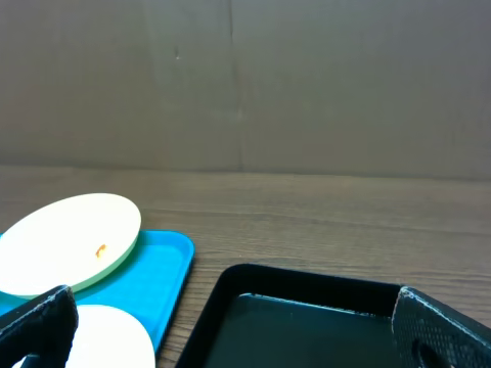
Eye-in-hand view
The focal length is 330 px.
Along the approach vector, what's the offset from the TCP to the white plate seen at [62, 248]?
28.5cm

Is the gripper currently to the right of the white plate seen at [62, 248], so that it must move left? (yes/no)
yes

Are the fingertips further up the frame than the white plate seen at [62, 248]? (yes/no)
no

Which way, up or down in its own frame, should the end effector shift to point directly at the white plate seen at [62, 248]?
down

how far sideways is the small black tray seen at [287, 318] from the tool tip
5.1cm right

